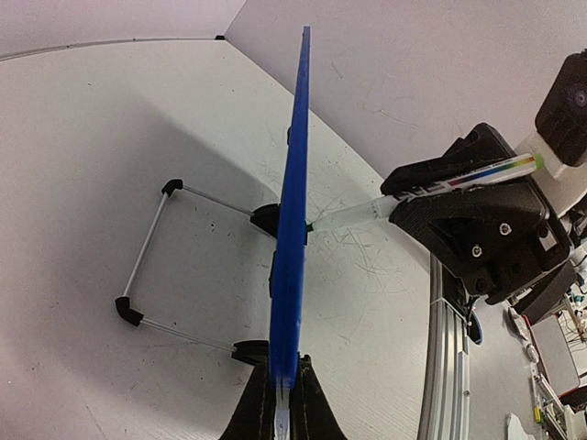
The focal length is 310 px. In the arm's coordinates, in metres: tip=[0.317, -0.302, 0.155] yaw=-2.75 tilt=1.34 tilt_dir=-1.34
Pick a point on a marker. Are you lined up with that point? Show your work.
Marker: pixel (516, 167)
Where the gripper would land if lowered straight down: (167, 421)
Offset right in the image ~ 0.076 m
Offset up in the image ~ 0.074 m
Image right, in the arm's axes = (cos(yaw), sin(yaw)) = (cos(-2.75), sin(-2.75)) = (-0.924, -0.382)
Image up, in the arm's axes = (-sin(yaw), cos(yaw)) = (0.382, -0.924)
Move = offset right * image right + offset up * image up = 0.076 * (-0.924, -0.382) + 0.074 * (0.382, -0.924) = (-0.042, -0.097) m
New position = tip + move = (0.317, -0.302) + (-0.042, -0.097) = (0.275, -0.399) m
Length of the move = sqrt((-0.042)**2 + (-0.097)**2) = 0.106 m
Lined up (within 0.02 m)? 0.106 >= 0.02, so no
